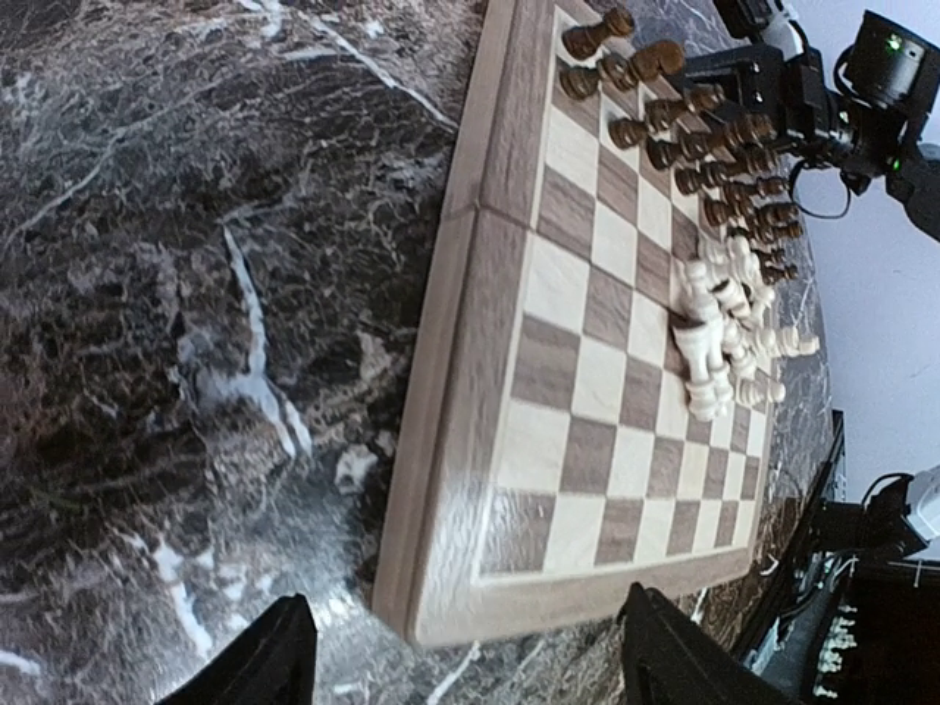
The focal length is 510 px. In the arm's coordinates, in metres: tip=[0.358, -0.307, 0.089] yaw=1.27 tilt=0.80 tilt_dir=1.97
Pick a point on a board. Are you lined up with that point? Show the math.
Board: pixel (555, 478)
Where the gripper would land if lowered vertically: (327, 538)
Error right in the picture ≈ 0.075 m
Error up in the picture ≈ 0.014 m
Picture right, in the arm's axes = (cos(yaw), sin(yaw)) = (cos(1.27), sin(1.27)) = (0.296, 0.955)
Picture up, in the arm's axes = (-sin(yaw), cos(yaw)) = (-0.955, 0.296)
Move = error right × picture right + error up × picture up = 0.075 × (0.296, 0.955) + 0.014 × (-0.955, 0.296) = (0.009, 0.076) m
Target = tip + move = (0.358, -0.307) + (0.009, 0.076) = (0.367, -0.231) m
Length of the move = √(0.009² + 0.076²) = 0.077 m
Lined up (within 0.02 m)? 0.077 ≥ 0.02, so no
